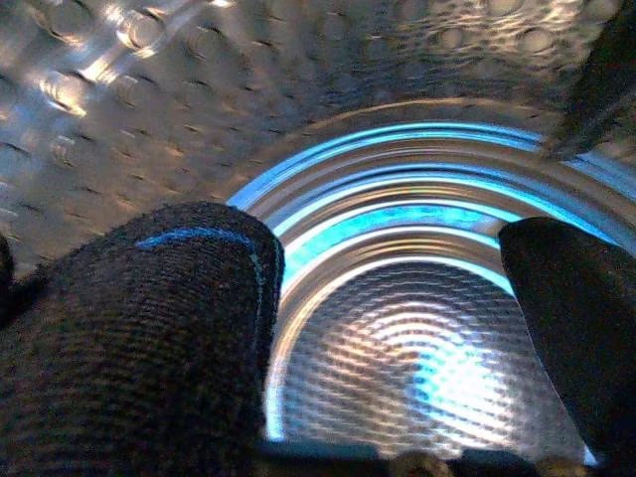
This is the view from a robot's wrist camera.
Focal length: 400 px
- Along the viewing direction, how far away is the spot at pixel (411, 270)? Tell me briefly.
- It's about 45.3 cm away.
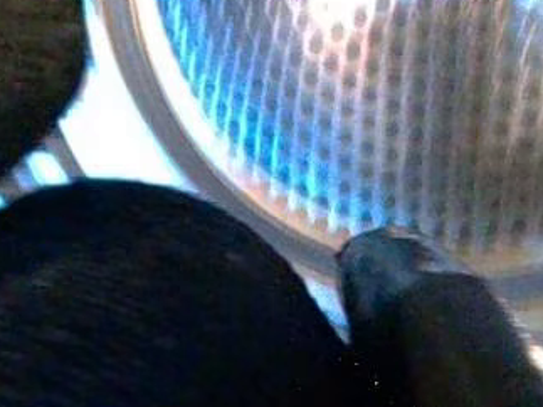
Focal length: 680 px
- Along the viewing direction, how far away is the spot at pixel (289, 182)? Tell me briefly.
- It's about 42.7 cm away.
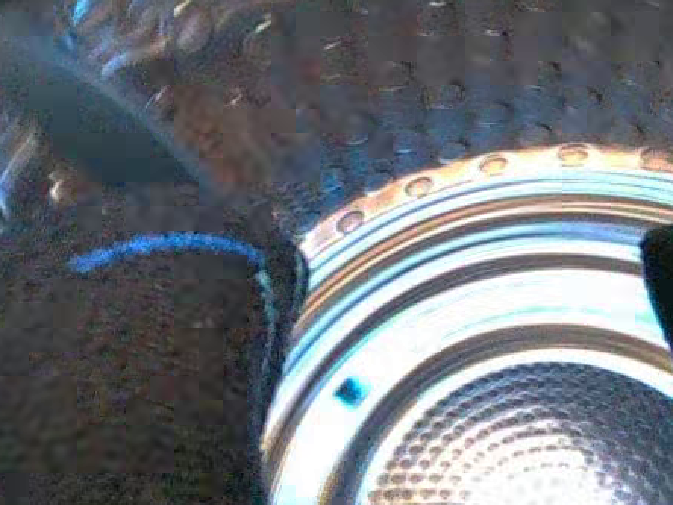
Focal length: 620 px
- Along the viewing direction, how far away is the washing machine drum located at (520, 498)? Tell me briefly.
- It's about 43.5 cm away.
